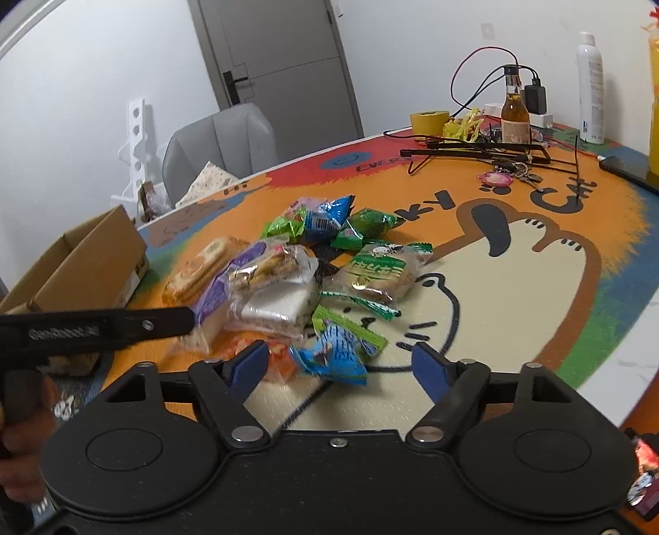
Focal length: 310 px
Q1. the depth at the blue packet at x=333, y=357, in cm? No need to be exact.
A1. roughly 16 cm

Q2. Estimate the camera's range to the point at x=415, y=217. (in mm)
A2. roughly 310 mm

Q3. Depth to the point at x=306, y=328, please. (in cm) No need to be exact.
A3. roughly 20 cm

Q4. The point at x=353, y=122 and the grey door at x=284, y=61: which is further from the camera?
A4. the point at x=353, y=122

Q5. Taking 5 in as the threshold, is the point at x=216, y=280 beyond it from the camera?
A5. yes

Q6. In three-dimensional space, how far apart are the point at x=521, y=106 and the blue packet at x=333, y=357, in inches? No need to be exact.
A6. roughly 19 in

